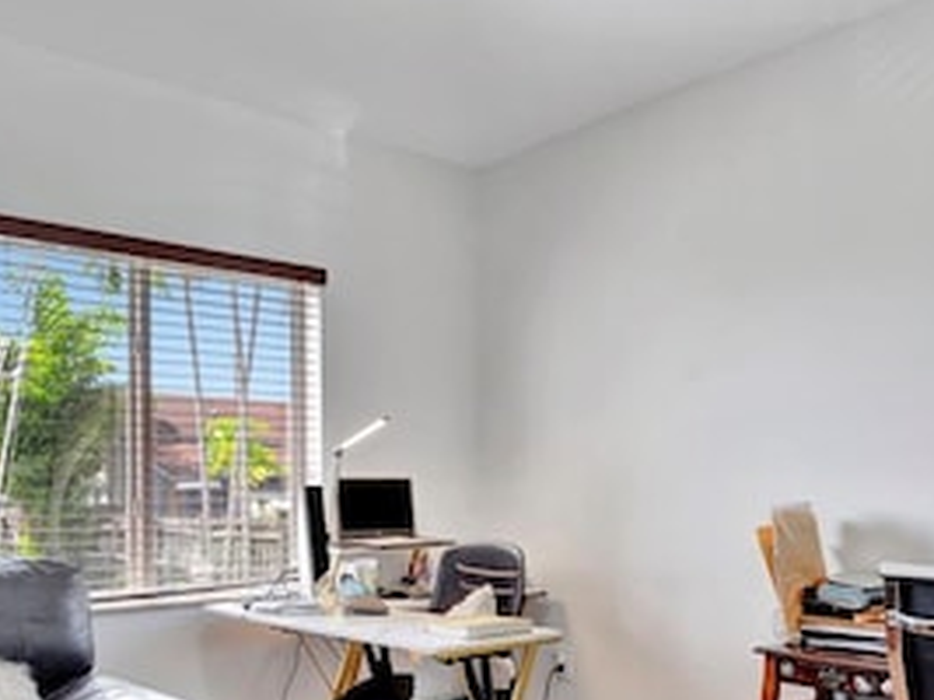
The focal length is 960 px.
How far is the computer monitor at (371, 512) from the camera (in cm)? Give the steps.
Edges: (336, 508), (415, 508)
Real size ≈ 31.5 cm
Apparent size = 415 − 336 = 79 px
Distance from the camera = focal length × real size / apparent size = 960 × 31.5 / 79 = 382.8 cm
